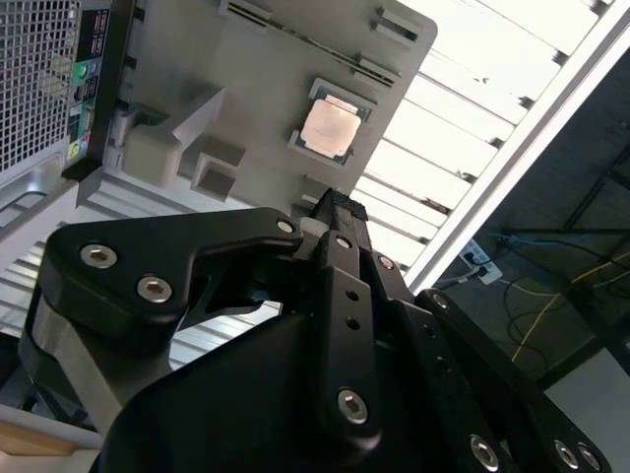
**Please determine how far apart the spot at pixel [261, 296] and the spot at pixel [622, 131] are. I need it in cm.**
139.8

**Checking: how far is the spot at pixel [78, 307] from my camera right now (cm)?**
6.9

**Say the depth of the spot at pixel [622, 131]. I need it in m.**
1.122

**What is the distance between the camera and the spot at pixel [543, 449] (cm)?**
8.1

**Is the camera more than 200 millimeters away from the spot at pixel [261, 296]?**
No

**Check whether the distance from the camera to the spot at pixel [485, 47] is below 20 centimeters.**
No

